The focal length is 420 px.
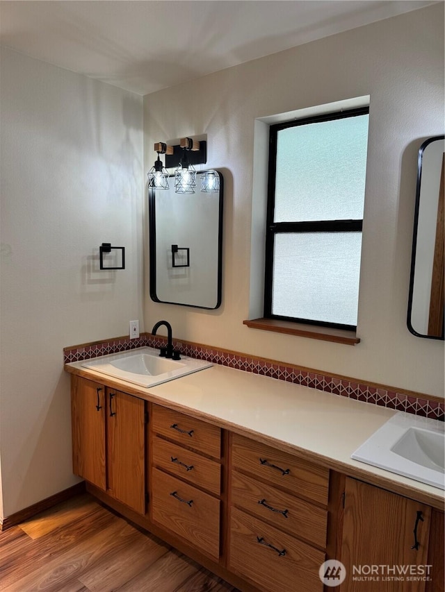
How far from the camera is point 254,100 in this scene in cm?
224

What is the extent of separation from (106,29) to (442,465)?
7.67 feet

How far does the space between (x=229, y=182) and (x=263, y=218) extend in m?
0.29

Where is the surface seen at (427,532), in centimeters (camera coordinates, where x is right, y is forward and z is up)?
(63, 128, -73)

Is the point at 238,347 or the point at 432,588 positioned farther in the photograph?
the point at 238,347

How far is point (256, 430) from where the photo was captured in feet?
5.38

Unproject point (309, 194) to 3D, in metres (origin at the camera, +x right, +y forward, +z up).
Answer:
(0.47, 2.25, 0.55)

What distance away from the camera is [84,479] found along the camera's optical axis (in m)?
2.63

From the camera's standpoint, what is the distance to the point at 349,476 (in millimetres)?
1418

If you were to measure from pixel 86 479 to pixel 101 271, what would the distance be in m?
1.26

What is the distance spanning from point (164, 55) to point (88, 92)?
1.91 ft

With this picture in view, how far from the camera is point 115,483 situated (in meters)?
2.31

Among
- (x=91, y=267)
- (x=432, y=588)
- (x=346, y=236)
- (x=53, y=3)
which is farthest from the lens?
(x=91, y=267)

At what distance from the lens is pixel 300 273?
231 cm

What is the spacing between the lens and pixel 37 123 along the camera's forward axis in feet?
7.45

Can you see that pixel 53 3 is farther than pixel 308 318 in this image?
No

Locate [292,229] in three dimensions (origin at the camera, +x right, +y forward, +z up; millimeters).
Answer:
(386, 2316, 369)

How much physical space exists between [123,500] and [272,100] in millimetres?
2272

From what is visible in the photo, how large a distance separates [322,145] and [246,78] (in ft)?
1.83

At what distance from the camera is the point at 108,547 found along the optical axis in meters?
2.16

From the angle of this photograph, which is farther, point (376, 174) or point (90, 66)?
point (90, 66)

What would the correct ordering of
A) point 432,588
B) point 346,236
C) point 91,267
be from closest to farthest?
point 432,588 < point 346,236 < point 91,267

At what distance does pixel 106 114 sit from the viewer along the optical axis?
2.58 meters
